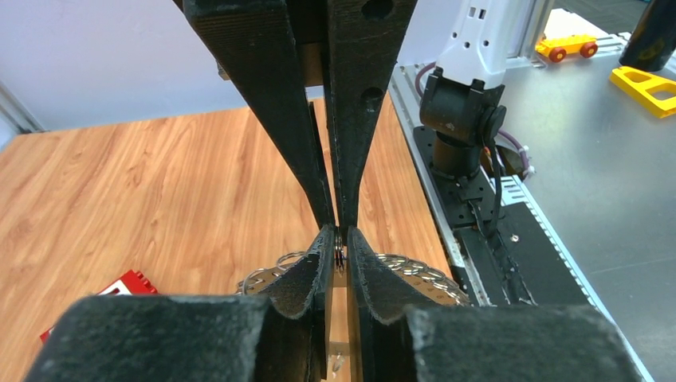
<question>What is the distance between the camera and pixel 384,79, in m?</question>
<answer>0.105 m</answer>
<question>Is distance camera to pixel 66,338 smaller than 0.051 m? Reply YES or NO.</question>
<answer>YES</answer>
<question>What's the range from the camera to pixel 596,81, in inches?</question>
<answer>23.9 in</answer>
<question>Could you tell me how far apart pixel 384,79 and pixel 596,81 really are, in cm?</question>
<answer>68.6 cm</answer>
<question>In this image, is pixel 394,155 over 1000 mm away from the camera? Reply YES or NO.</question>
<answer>NO</answer>
